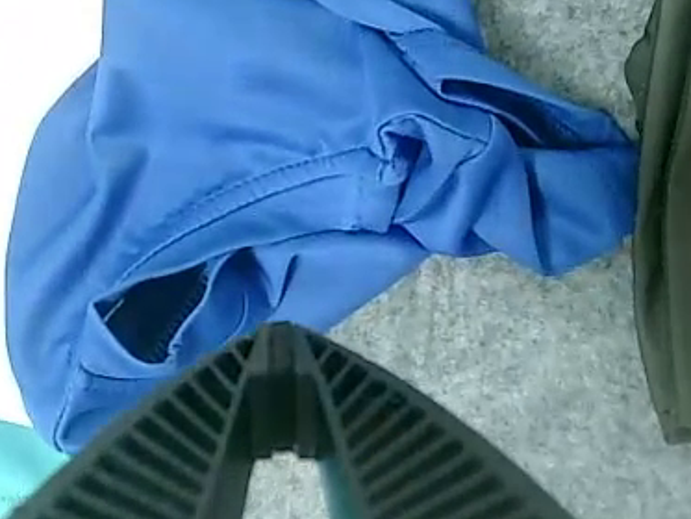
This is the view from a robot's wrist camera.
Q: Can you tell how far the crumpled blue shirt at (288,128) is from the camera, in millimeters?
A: About 258 millimeters
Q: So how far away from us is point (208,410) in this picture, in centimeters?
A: About 11.1 centimeters
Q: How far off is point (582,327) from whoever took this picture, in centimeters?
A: About 25.8 centimeters
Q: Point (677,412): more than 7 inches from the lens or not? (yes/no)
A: Yes
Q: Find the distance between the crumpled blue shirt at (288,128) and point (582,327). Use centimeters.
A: About 10.9 centimeters
